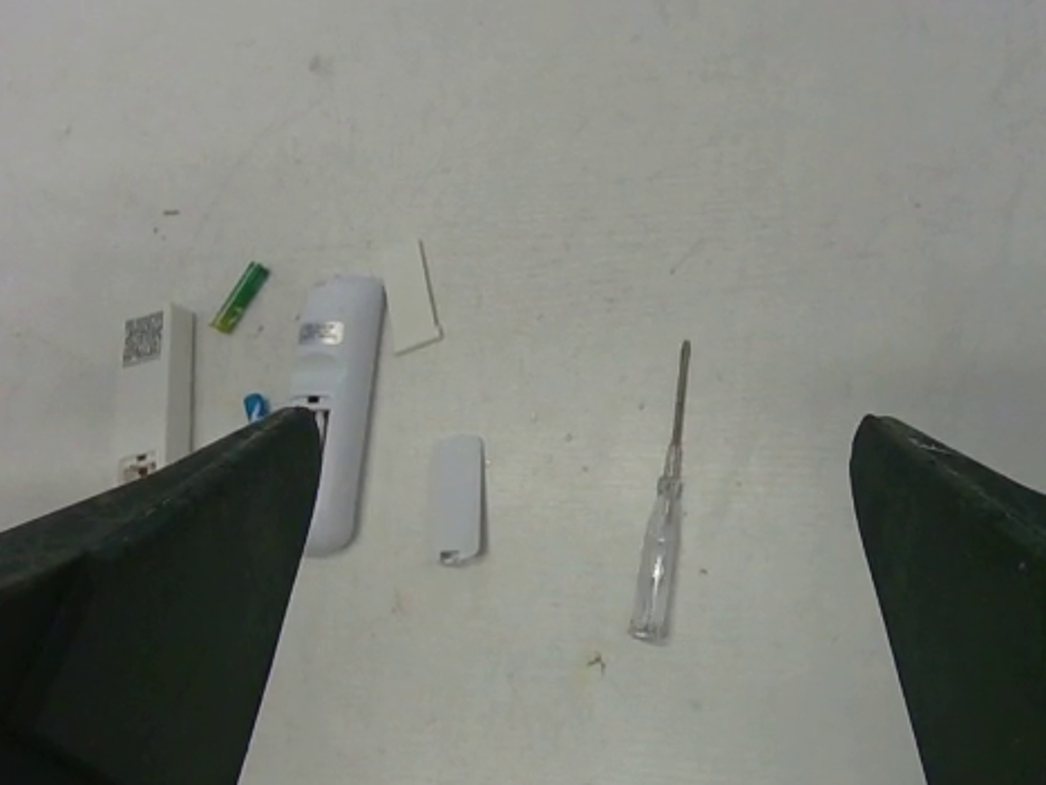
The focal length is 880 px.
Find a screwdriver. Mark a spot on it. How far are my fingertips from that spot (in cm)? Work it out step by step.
Where the fingertips would meet: at (581, 430), depth ≈ 14.9 cm
Screwdriver: at (664, 524), depth ≈ 39.5 cm
Forward = object depth - fingertip depth = 39.5 - 14.9 = 24.6 cm
Right of the fingertips ≈ 3.2 cm
Down from the fingertips ≈ 7.3 cm
Straight-line distance = √(forward² + right² + down²) = √(24.6² + 3.2² + 7.3²) = 25.9 cm
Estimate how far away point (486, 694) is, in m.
0.393
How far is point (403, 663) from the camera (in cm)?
40.8
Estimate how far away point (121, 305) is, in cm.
52.5
